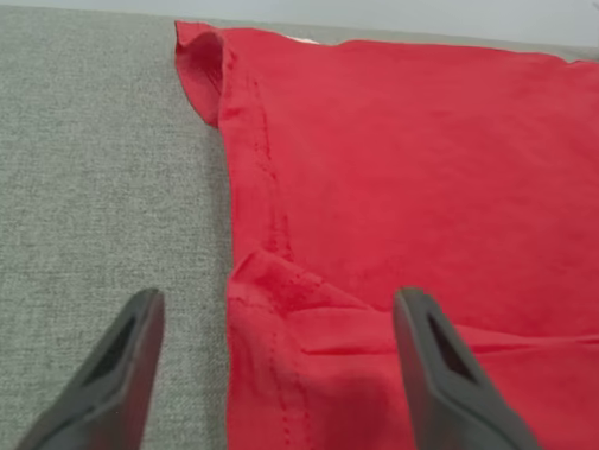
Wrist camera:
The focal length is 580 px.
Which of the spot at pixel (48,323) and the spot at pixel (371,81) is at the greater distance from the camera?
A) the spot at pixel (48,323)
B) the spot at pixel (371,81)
B
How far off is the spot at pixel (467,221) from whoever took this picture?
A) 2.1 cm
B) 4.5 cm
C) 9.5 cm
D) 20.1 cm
D
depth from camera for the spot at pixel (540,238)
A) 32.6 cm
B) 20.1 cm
B
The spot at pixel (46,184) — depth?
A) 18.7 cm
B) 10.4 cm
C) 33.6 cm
A
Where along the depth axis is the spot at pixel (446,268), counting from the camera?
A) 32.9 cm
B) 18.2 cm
B
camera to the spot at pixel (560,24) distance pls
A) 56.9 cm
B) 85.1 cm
A
